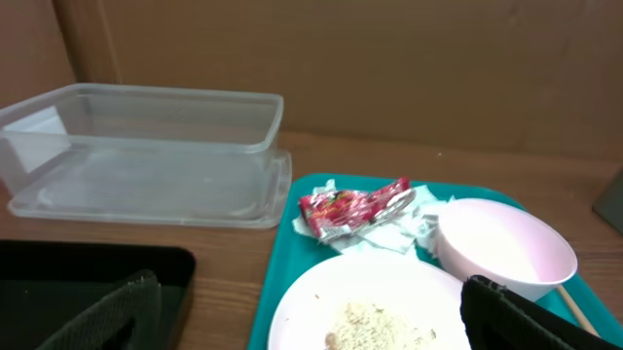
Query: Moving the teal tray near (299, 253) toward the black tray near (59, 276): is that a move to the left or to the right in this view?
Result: left
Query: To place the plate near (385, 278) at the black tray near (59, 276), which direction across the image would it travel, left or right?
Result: left
